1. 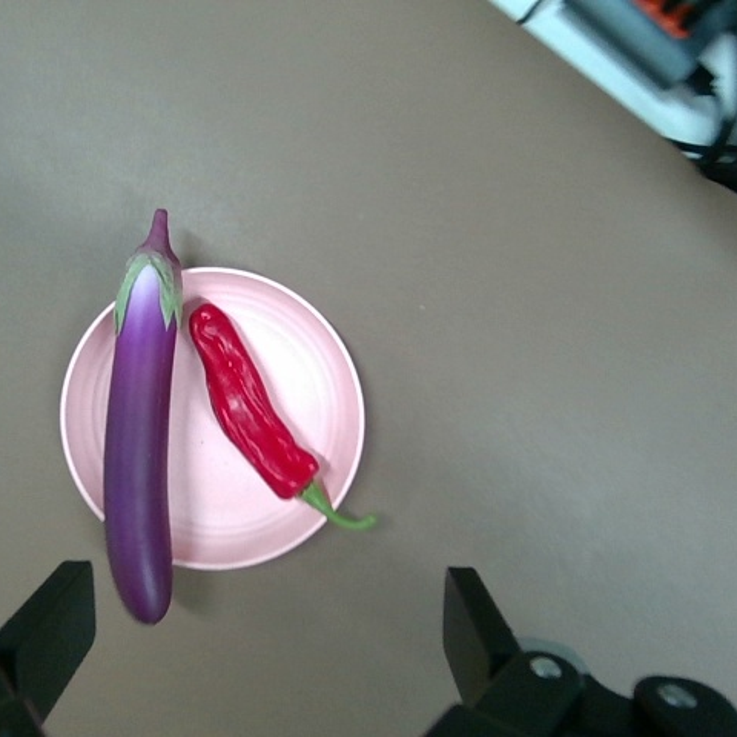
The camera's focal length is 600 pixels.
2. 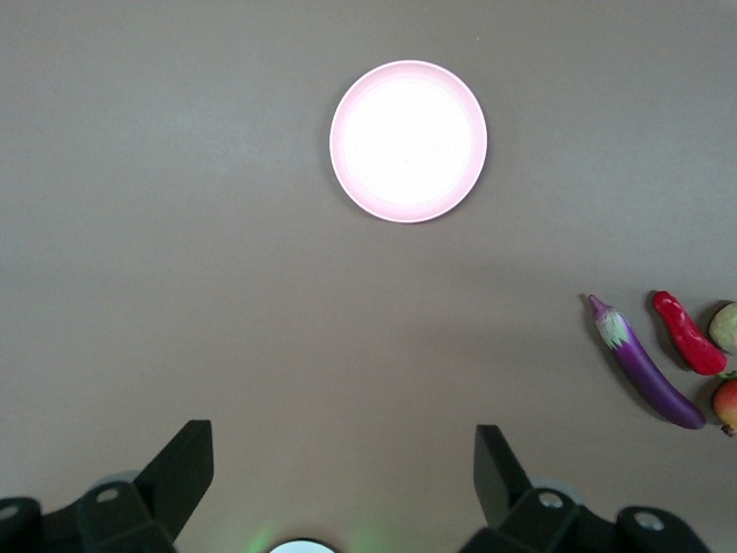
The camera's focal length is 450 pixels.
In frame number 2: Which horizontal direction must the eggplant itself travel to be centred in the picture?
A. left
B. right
A
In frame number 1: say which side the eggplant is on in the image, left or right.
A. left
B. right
A
